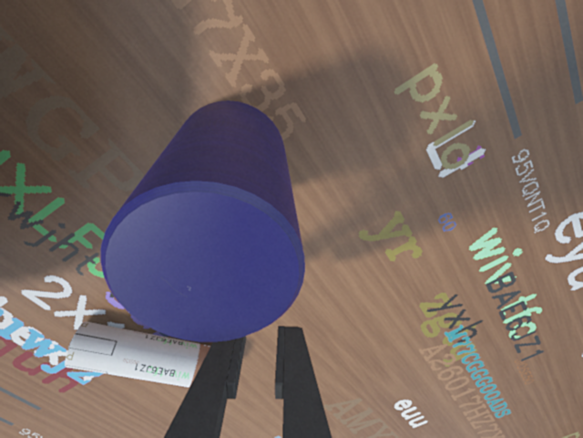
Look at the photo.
Which is farther from the spot the photo was taken from, the spot at x=337, y=68 or the cylinder at pixel x=209, y=231?
spot at x=337, y=68

Which is farther from the spot the photo was taken from, the battery at pixel x=135, y=354 or the spot at x=188, y=70?
battery at pixel x=135, y=354

Which is farther from the spot the photo was taken from, the spot at x=547, y=260 or the spot at x=378, y=91?
spot at x=547, y=260

Which is farther from the spot the photo was taken from, the spot at x=536, y=65 or the spot at x=506, y=381?
spot at x=506, y=381

